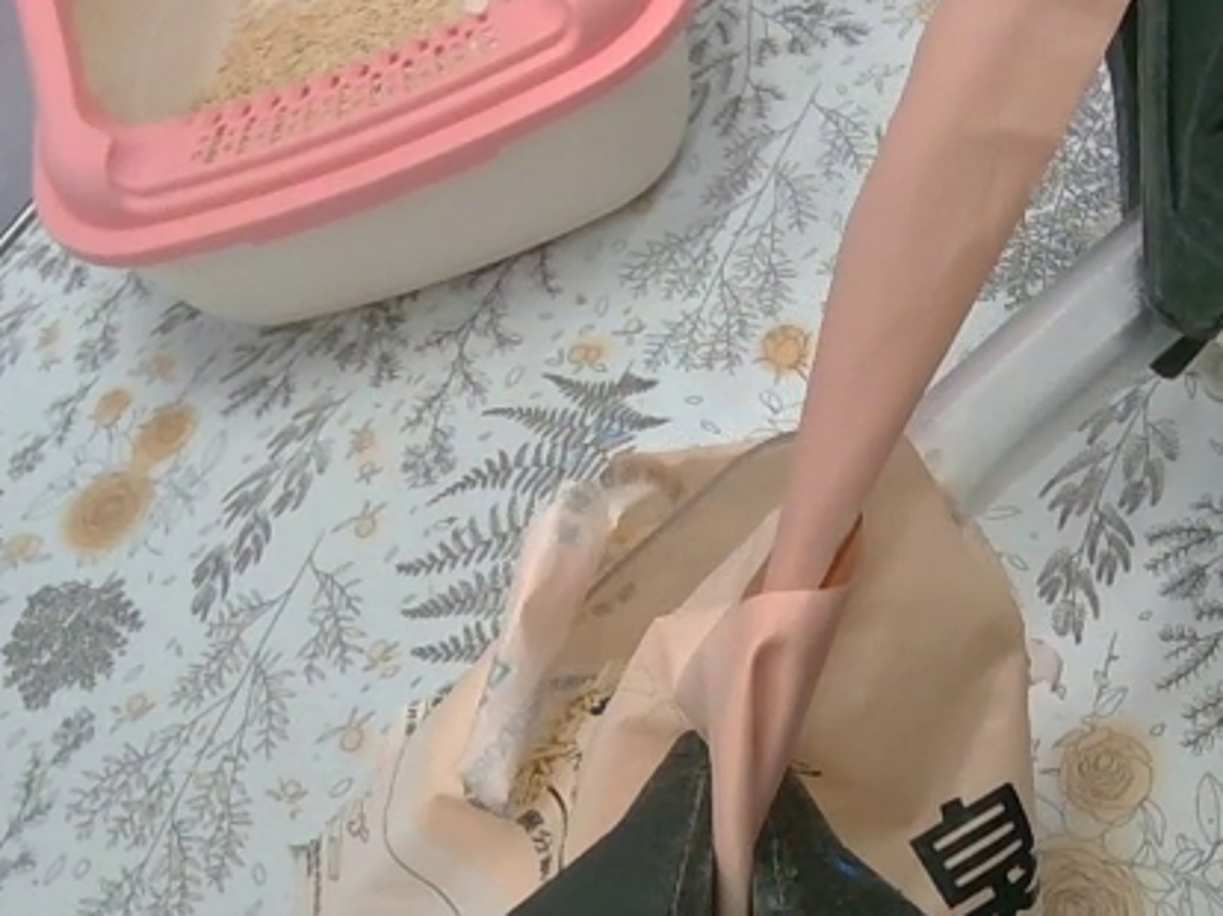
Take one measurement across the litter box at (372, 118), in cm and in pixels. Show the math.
Real size ≈ 24.6 cm
Endpoints: (39, 118), (686, 118)
Apparent size = 686 − 39 = 647 px
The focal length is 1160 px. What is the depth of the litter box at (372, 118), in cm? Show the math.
Distance from the camera = focal length × real size ÷ apparent size = 1160 × 24.6 ÷ 647 = 44.1 cm
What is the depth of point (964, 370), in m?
0.233
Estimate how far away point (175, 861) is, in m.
0.397
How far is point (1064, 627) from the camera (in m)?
0.360
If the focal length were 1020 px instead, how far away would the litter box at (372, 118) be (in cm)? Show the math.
Distance from the camera = focal length × real size ÷ apparent size = 1020 × 24.6 ÷ 647 = 38.8 cm
